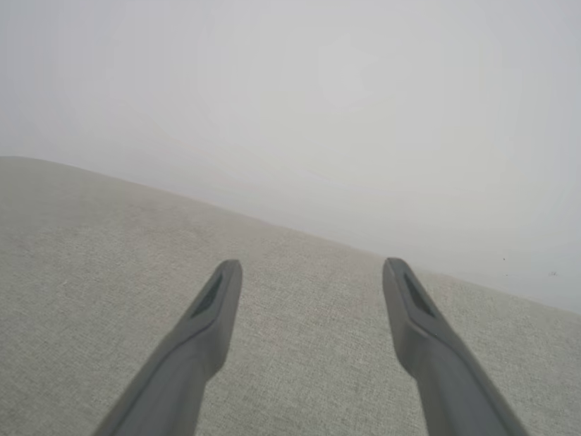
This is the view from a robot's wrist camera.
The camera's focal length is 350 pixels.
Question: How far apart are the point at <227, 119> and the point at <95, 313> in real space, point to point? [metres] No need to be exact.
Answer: 0.35 m

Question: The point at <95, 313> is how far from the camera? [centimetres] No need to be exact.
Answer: 26 cm

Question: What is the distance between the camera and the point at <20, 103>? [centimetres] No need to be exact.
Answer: 69 cm

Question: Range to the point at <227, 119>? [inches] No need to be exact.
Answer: 21 in

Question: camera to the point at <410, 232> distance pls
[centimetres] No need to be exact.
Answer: 52 cm

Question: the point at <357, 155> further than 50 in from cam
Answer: No

